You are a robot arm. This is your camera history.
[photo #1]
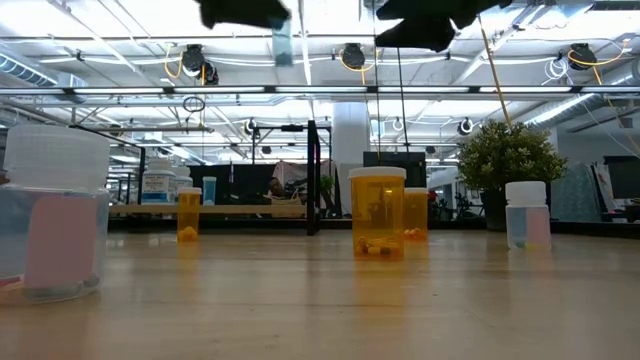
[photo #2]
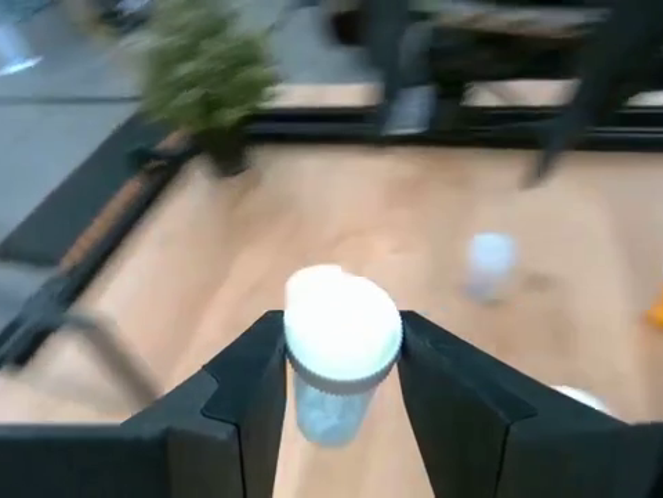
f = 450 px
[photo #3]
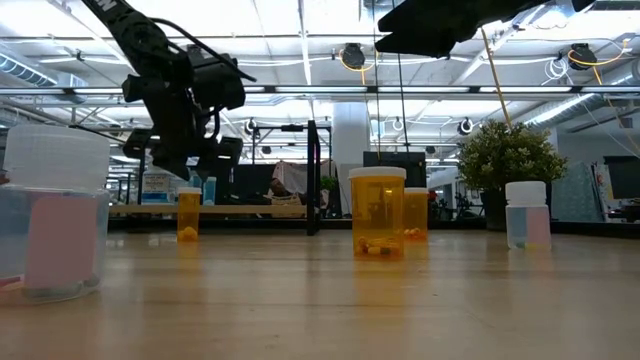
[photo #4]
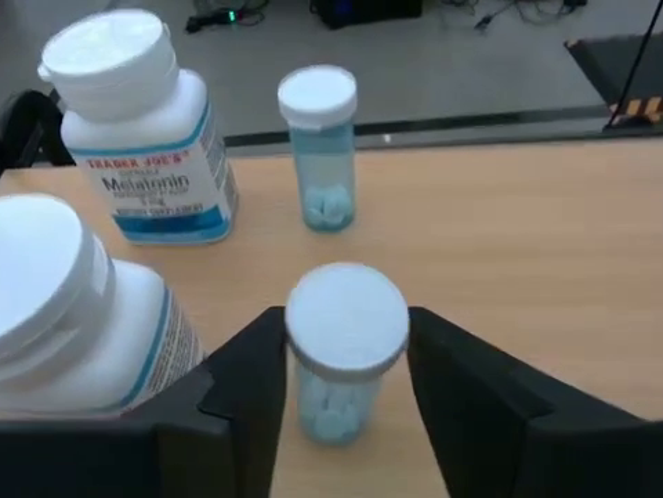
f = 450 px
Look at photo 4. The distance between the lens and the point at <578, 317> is 6.3 inches.
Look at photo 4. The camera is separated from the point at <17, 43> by 90.1 inches.
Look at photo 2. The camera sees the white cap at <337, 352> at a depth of 3.6 inches.
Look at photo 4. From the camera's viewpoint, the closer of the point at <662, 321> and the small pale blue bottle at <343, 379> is the small pale blue bottle at <343, 379>.
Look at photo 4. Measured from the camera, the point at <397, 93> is 68.0 inches away.
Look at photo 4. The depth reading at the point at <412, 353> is 3.9 inches.
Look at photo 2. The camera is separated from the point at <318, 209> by 21.2 inches.
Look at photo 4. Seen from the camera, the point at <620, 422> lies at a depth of 2.2 inches.
